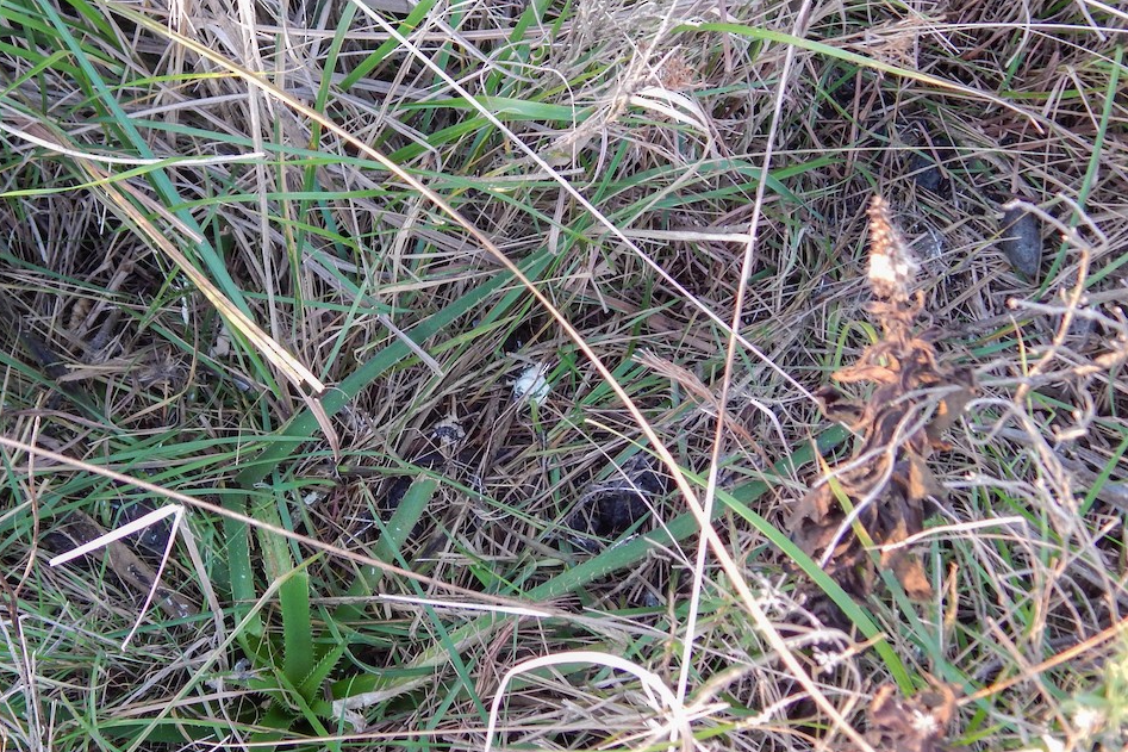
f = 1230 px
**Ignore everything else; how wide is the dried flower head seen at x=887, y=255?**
Approximately 2.1 centimeters

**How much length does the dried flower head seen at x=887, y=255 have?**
Approximately 5.0 centimeters

